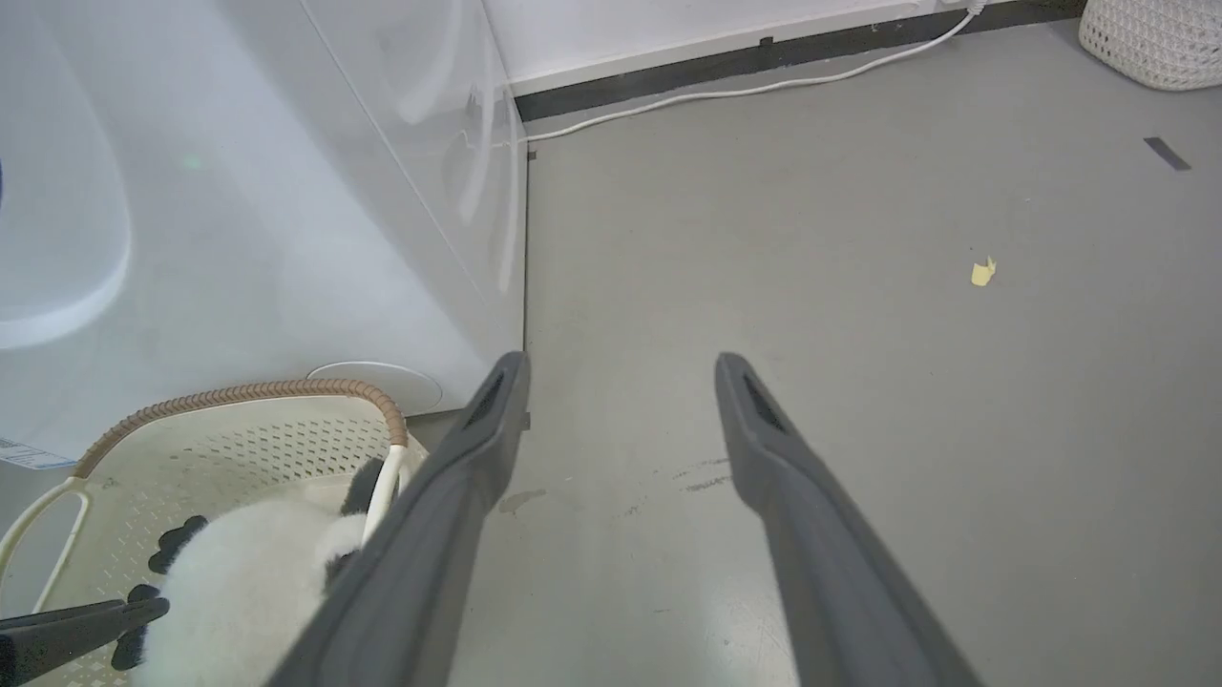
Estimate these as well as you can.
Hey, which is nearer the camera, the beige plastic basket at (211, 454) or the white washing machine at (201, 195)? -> The white washing machine.
